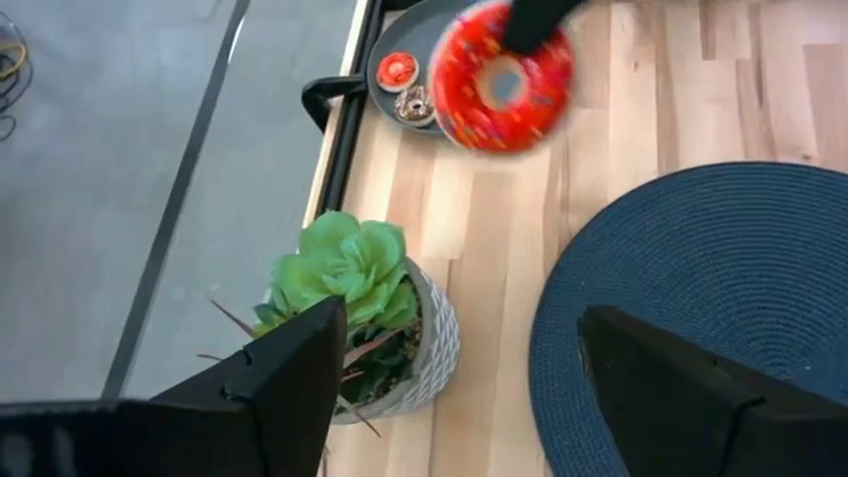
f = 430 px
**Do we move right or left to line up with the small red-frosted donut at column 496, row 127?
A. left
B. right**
B.

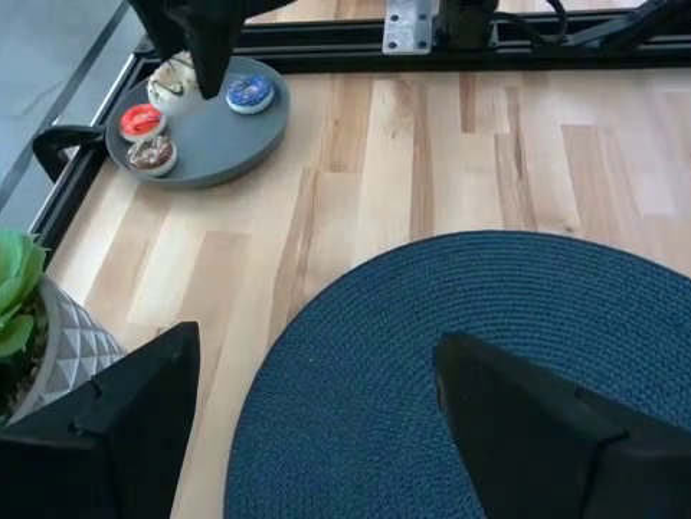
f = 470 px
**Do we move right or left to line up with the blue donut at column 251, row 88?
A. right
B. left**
B.

